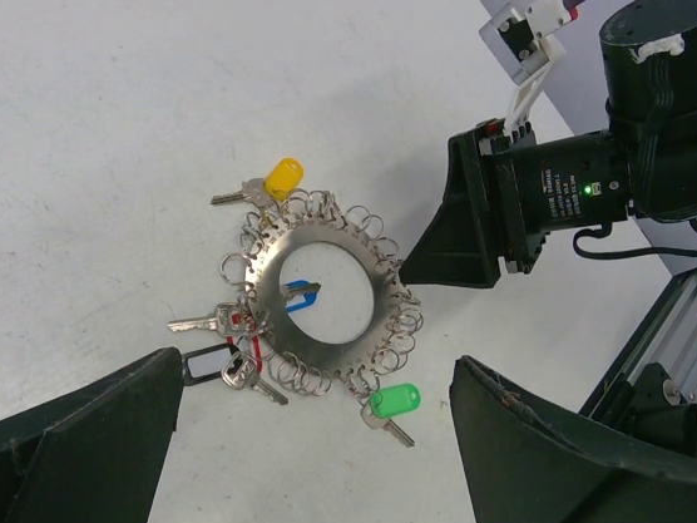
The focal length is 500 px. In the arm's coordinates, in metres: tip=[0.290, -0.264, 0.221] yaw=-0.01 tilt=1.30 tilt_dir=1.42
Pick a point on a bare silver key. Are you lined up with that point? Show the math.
Bare silver key: pixel (221, 320)
Going straight down, the gripper lands at: (189, 437)
Error right in the picture ≈ 0.012 m
Error up in the picture ≈ 0.081 m
Picture right, in the arm's axes = (cos(yaw), sin(yaw)) = (cos(-0.01), sin(-0.01)) = (1.000, -0.010)
Picture up, in the arm's axes = (-sin(yaw), cos(yaw)) = (0.010, 1.000)
Move = error right × picture right + error up × picture up = 0.012 × (1.000, -0.010) + 0.081 × (0.010, 1.000) = (0.013, 0.081) m
Goal = tip + move = (0.290, -0.264) + (0.013, 0.081) = (0.303, -0.183) m
Length of the move = √(0.013² + 0.081²) = 0.082 m
Lined up (within 0.02 m)? 0.082 ≥ 0.02, so no
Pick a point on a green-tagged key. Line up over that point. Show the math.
Green-tagged key: pixel (390, 401)
Going straight down, the gripper lands at: (189, 437)
Error right in the picture ≈ 0.152 m
Error up in the picture ≈ 0.037 m
Picture right, in the arm's axes = (cos(yaw), sin(yaw)) = (cos(-0.01), sin(-0.01)) = (1.000, -0.010)
Picture up, in the arm's axes = (-sin(yaw), cos(yaw)) = (0.010, 1.000)
Move = error right × picture right + error up × picture up = 0.152 × (1.000, -0.010) + 0.037 × (0.010, 1.000) = (0.152, 0.035) m
Goal = tip + move = (0.290, -0.264) + (0.152, 0.035) = (0.442, -0.229) m
Length of the move = √(0.152² + 0.035²) = 0.156 m
Lined up to begin with (within 0.02 m)? 0.156 ≥ 0.02, so no
